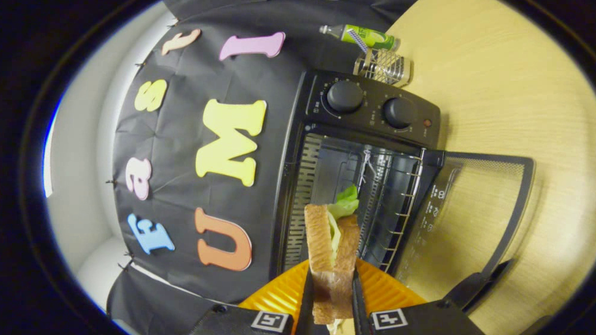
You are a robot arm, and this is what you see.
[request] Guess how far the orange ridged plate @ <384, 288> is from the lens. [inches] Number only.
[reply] 2.9
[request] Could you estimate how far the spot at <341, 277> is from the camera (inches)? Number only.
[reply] 3.7
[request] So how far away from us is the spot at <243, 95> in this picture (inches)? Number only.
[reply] 27.2
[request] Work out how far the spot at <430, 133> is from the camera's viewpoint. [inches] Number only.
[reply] 7.1
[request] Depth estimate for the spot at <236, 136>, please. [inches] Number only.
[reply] 27.8
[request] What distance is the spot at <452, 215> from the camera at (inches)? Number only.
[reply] 6.0
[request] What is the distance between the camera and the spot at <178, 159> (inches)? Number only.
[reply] 29.5
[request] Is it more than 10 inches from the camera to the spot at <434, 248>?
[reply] nope
